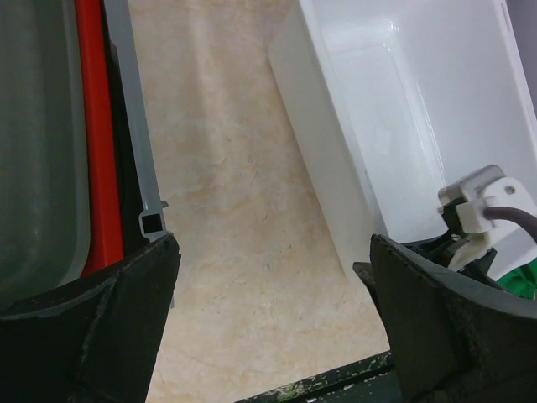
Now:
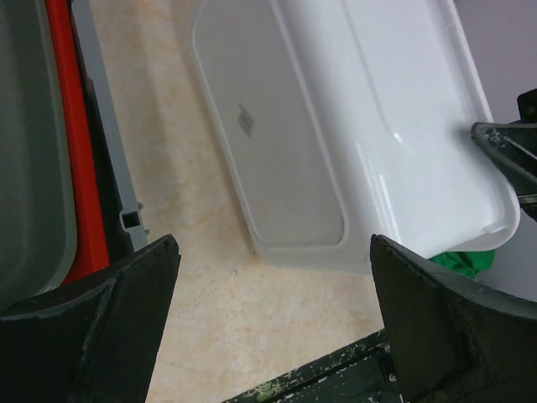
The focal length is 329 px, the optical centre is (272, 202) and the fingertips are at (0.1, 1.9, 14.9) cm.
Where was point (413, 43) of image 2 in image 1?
out of view
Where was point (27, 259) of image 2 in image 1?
[39, 253]
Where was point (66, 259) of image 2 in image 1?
[79, 253]
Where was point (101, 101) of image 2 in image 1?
[125, 74]
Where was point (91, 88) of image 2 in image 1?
[115, 55]
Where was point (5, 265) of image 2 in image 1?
[16, 257]
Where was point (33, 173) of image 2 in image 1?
[48, 154]
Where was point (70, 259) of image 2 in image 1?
[83, 253]
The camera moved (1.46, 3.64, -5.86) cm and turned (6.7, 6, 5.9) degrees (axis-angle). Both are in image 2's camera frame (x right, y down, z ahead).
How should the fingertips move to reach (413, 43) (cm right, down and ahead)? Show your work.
Match in image 1: out of view, so can't triangulate
Depth ≈ 28.1 cm
Right of the camera ≈ 12.2 cm
Down from the camera ≈ -13.7 cm
From the fingertips = (right, down, depth) - fingertips = (12.2, -13.7, 28.1) - (0.1, 1.9, 14.9) = (12.1, -15.6, 13.2) cm
Would the fingertips close on that exact spot? no
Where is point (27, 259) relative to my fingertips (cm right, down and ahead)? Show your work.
Match in image 1: (39, 253)
Lens distortion: small
Corrected for the turn = (39, 253) rotated by (-6.7, -6, -5.9) degrees = (-16, 328)
Parallax in y = 328 - 259 = 69 px
Pixels from centre = 328 - 202 = 126 px
Depth = (focal length · move down - pixels from centre · move ahead) / parallax = (329 · 3.64 - 126 · (-5.86)) / 69 = (1197.56 - (-738.36)) / 69 = 1935.92 / 69 = 28.1 cm
Right of the camera ≈ -21.3 cm
Down from the camera ≈ 5.0 cm
From the fingertips = (right, down, depth) - fingertips = (-21.3, 5.0, 28.1) - (0.1, 1.9, 14.9) = (-21.4, 3.1, 13.2) cm
Would the fingertips close on that exact spot? no
